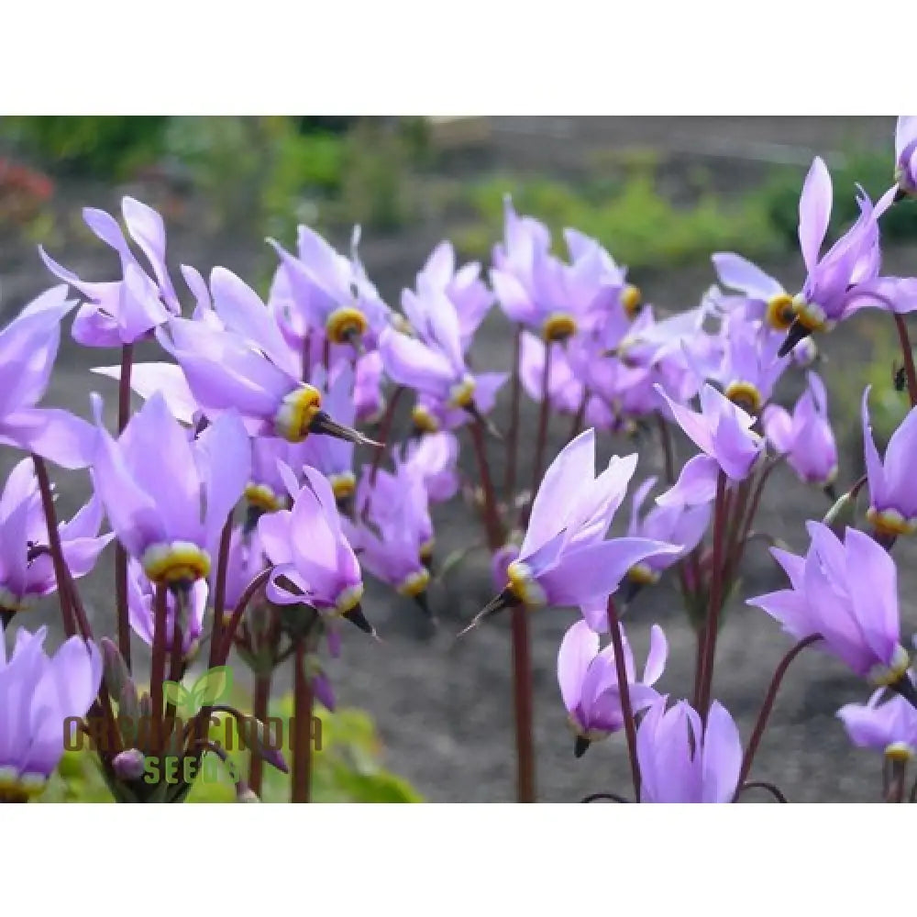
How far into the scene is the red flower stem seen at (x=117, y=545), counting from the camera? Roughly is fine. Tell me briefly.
About 27 centimeters from the camera.
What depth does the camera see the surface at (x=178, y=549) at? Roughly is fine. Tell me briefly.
Around 25 centimeters.
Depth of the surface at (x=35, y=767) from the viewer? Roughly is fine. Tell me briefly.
Around 25 centimeters.
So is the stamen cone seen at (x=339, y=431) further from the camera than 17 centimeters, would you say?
Yes
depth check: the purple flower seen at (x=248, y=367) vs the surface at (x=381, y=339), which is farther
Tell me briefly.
I'd go with the surface at (x=381, y=339).
